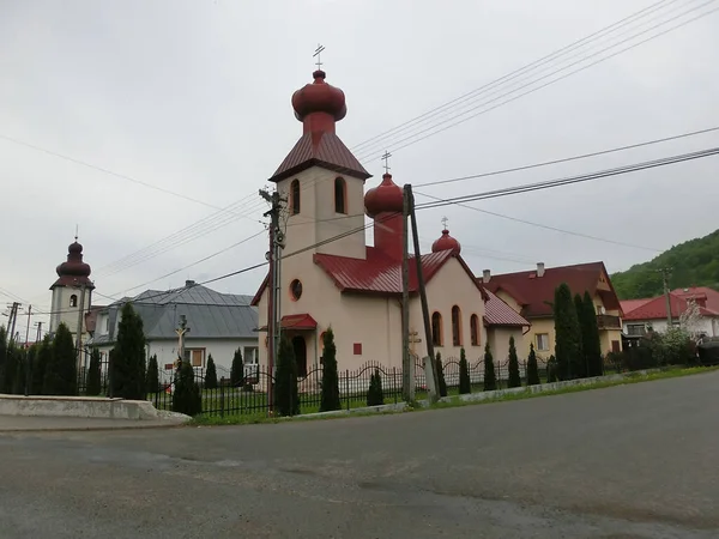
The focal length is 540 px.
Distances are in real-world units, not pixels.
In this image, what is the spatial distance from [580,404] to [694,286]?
1875 inches

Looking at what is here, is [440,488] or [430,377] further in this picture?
[430,377]

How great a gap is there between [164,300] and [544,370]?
2370cm

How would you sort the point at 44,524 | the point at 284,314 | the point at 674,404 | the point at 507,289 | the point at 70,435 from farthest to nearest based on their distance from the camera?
the point at 507,289 → the point at 284,314 → the point at 674,404 → the point at 70,435 → the point at 44,524

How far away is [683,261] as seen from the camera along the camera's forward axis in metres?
51.4

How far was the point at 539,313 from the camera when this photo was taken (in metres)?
38.1

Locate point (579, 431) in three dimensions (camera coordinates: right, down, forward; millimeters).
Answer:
(4078, 3011, 10000)

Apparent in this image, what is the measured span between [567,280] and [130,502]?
128 ft

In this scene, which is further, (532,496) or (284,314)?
(284,314)

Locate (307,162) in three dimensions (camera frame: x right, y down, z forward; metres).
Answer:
(-2.37, -4.87, 24.47)

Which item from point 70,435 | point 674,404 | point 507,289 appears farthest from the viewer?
point 507,289

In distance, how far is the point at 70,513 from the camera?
207 inches

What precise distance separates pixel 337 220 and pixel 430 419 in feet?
44.8

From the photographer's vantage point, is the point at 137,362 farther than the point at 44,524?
Yes

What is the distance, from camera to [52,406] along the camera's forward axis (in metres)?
15.4

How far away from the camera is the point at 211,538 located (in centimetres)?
448

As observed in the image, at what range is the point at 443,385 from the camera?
60.0ft

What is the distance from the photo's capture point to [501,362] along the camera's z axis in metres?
28.2

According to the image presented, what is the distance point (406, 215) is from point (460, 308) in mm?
10967

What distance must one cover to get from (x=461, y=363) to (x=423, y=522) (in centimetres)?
1505

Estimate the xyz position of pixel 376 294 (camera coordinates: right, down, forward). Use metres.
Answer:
(0.74, 1.05, 22.95)

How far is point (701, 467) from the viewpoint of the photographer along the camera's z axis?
687cm

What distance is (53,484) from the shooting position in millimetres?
6559
